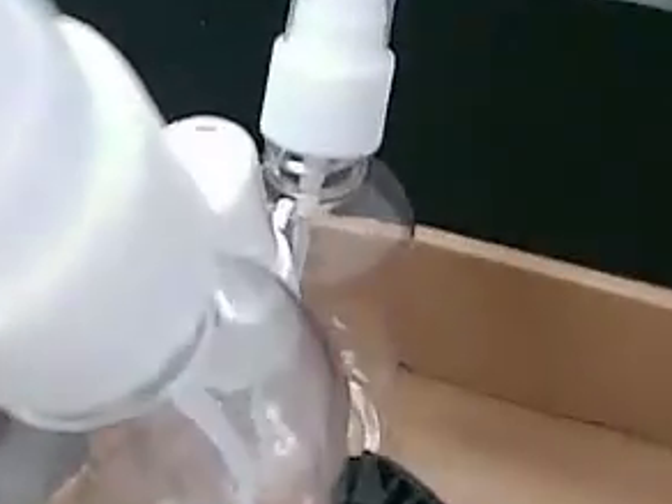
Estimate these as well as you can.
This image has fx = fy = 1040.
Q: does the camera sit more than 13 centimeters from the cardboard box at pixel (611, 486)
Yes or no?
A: Yes
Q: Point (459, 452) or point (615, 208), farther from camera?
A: Point (615, 208) is farther.
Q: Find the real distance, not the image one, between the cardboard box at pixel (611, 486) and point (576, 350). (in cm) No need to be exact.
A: Approximately 4 centimeters.
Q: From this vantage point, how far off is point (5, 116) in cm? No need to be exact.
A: Its depth is about 6 centimeters.
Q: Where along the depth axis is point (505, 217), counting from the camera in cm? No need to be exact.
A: 34 centimeters, roughly.
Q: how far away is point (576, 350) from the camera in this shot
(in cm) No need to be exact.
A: The depth is 27 centimeters.
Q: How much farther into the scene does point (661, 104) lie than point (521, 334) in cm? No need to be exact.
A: Just about 9 centimeters.
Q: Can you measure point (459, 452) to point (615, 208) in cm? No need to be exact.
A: 10 centimeters
